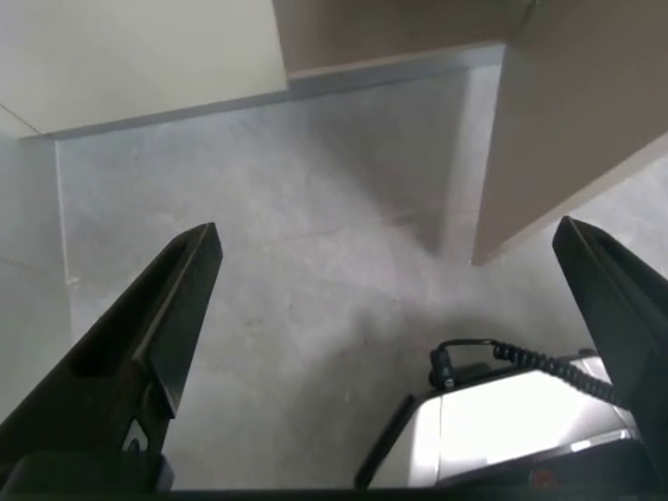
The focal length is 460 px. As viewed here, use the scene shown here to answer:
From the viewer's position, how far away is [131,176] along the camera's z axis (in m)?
0.82

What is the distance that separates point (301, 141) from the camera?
2.741 ft

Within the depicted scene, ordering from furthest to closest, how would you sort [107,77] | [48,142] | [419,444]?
[48,142] > [107,77] > [419,444]

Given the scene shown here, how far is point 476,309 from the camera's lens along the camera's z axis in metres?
0.76

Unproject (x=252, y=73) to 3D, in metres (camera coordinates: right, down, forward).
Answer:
(-0.123, -0.268, 0.688)

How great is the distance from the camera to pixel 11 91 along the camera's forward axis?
622 millimetres

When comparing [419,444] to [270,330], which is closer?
[419,444]

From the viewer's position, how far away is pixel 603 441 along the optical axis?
0.49 meters

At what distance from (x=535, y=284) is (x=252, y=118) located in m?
0.59

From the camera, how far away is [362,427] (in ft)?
2.37

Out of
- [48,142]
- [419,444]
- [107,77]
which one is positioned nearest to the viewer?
[419,444]

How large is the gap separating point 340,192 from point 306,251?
12.2cm

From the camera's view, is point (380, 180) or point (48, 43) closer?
point (48, 43)

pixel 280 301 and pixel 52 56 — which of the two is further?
pixel 280 301

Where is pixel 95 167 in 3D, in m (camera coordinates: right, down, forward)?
(-0.429, -0.149, 0.826)

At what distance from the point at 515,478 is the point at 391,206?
1.550 feet

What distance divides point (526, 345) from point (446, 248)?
0.705 ft

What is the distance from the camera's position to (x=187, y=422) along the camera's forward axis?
728 mm

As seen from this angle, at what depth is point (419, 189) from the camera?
812mm

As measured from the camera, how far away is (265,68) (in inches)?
27.04

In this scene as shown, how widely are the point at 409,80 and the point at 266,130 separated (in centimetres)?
29.0

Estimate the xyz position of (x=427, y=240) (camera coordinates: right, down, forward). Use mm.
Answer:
(166, -19, 791)

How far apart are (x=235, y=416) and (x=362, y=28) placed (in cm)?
66.6
